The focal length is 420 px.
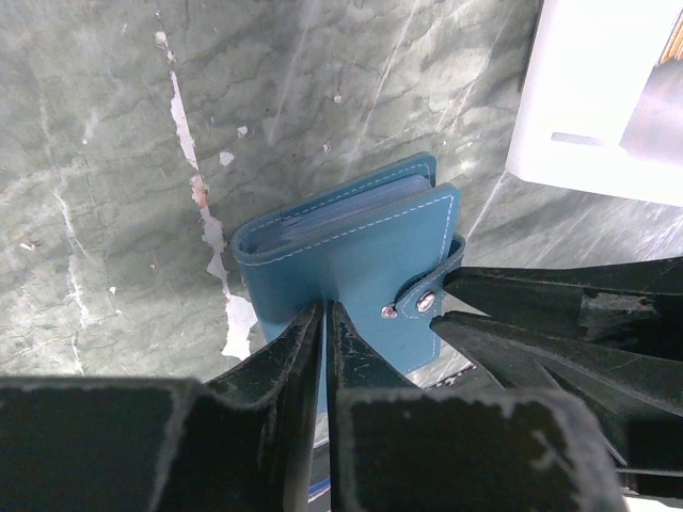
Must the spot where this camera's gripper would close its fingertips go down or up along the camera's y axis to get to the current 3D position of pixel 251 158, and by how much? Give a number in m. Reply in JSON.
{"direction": "up", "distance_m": 0.047}

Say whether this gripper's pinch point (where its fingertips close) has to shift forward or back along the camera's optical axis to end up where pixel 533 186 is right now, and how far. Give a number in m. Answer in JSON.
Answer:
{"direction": "forward", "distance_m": 0.043}

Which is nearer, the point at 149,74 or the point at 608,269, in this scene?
the point at 149,74

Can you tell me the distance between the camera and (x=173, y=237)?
0.12 meters

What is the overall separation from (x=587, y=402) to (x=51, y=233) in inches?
6.86

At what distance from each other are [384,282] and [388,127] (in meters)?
0.05

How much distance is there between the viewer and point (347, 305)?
0.15 m

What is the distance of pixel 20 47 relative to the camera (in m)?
0.08

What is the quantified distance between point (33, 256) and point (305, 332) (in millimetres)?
73

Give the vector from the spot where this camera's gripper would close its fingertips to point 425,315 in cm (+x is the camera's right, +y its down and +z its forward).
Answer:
(3.4, 0.5, 2.6)

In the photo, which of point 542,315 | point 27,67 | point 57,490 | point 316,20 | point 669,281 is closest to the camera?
point 57,490

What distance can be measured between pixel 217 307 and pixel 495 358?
104 mm

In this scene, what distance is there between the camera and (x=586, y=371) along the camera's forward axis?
129mm

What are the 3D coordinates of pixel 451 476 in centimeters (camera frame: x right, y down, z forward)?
(0.8, 1.6, 3.0)

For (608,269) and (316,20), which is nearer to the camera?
(316,20)

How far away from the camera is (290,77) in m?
0.11

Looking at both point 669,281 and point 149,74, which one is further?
point 669,281

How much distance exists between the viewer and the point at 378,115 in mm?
129

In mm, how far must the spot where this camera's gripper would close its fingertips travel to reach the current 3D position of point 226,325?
44

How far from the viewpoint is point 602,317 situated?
145mm

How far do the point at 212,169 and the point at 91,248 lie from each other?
0.04 meters

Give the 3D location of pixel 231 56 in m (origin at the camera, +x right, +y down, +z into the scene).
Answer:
(-0.026, -0.049, 0.099)

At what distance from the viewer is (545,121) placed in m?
0.12

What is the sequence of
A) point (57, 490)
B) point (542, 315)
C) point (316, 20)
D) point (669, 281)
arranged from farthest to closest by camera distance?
1. point (542, 315)
2. point (669, 281)
3. point (316, 20)
4. point (57, 490)

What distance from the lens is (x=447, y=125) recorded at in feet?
0.47

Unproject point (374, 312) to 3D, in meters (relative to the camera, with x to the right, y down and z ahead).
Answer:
(0.013, 0.020, 0.161)

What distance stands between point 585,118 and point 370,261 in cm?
7.5
